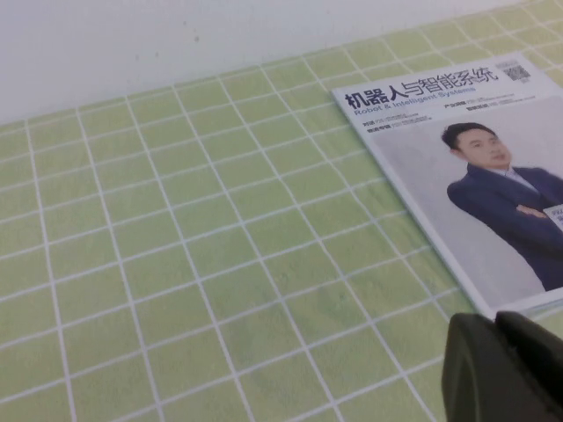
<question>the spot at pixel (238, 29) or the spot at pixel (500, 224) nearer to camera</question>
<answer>the spot at pixel (500, 224)</answer>
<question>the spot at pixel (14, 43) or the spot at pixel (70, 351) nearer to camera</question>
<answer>the spot at pixel (70, 351)</answer>
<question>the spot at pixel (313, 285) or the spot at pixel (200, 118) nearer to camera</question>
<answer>the spot at pixel (313, 285)</answer>
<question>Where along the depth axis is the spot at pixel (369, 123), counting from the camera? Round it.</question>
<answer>0.52 meters</answer>
